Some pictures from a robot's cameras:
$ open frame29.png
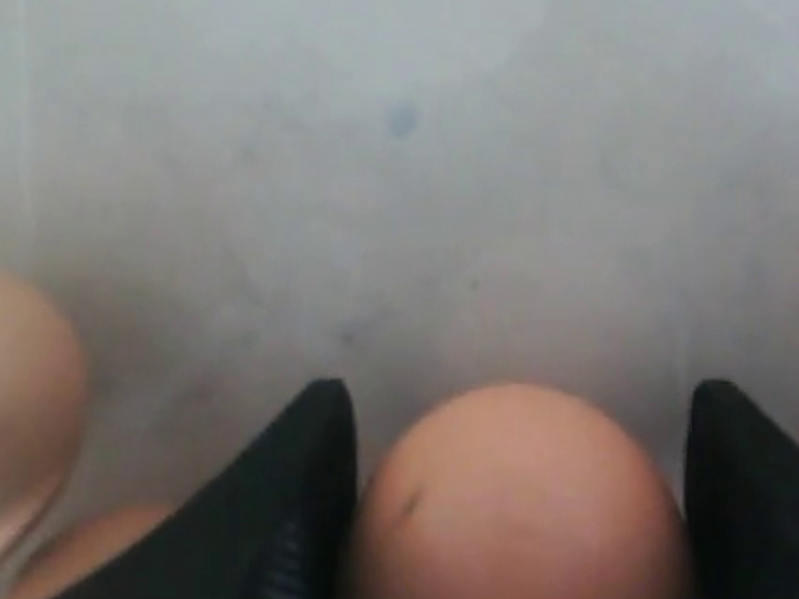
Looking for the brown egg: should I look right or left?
right
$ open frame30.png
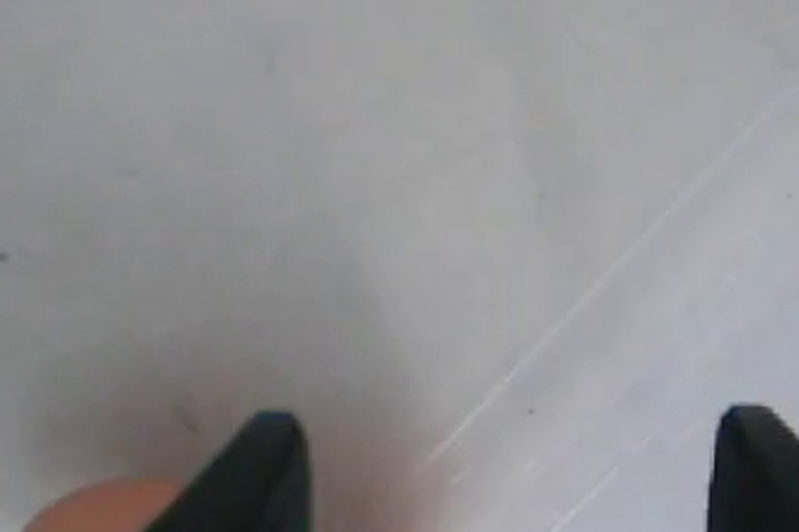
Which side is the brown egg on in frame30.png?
left
